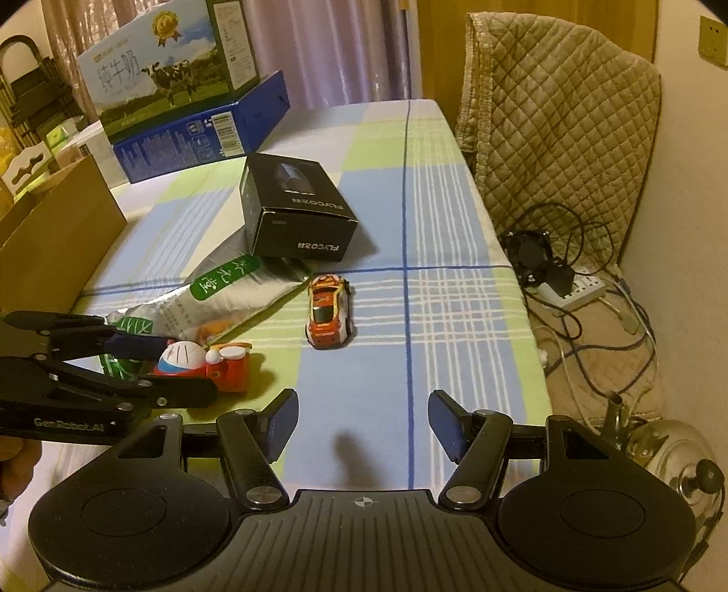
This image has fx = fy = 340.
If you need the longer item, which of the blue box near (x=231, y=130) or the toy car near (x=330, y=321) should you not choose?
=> the toy car
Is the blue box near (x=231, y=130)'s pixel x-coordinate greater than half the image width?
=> no
